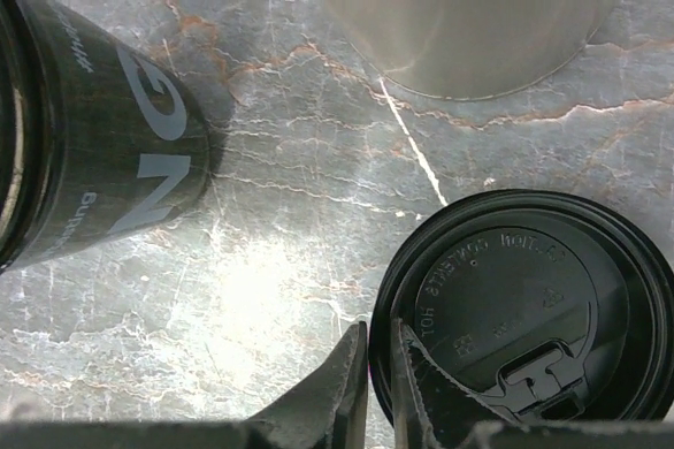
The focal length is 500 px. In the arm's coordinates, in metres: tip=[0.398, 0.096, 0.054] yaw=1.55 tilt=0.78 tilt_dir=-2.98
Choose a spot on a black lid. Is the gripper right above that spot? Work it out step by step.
Black lid: pixel (530, 288)
Where the gripper would land: (384, 326)
Error right in the picture ≈ 0.047 m
Error up in the picture ≈ 0.011 m
Picture right, in the arm's axes = (cos(yaw), sin(yaw)) = (cos(1.55), sin(1.55)) = (0.021, 1.000)
Picture up, in the arm's axes = (-sin(yaw), cos(yaw)) = (-1.000, 0.021)
Move = error right · picture right + error up · picture up = 0.047 · (0.021, 1.000) + 0.011 · (-1.000, 0.021) = (-0.010, 0.047) m
New position = tip + move = (0.398, 0.096) + (-0.010, 0.047) = (0.388, 0.143) m
Distance to move = √((-0.010)² + 0.047²) = 0.048 m
Lined up (within 0.02 m)? 0.048 ≥ 0.02, so no
